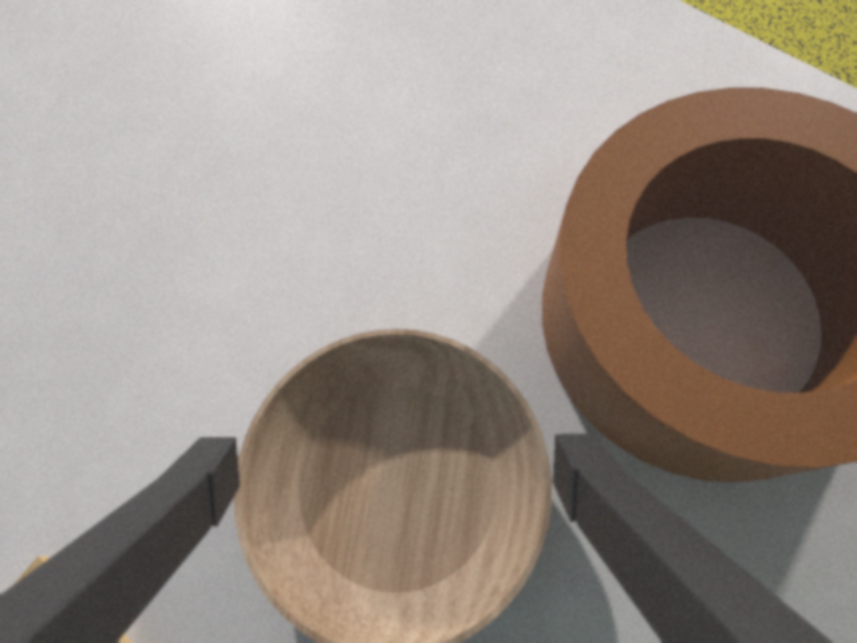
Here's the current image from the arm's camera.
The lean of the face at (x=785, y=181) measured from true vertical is 0 deg.
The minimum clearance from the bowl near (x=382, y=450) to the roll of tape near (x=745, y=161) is 1.7 cm.
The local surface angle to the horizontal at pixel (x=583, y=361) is 90 deg.
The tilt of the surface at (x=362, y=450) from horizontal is 0 deg.
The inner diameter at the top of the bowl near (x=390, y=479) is 8.9 cm.
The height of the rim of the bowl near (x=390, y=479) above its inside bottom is 1.7 cm.
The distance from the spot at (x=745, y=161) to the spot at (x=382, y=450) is 14.6 cm.
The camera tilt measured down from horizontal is 70 deg.
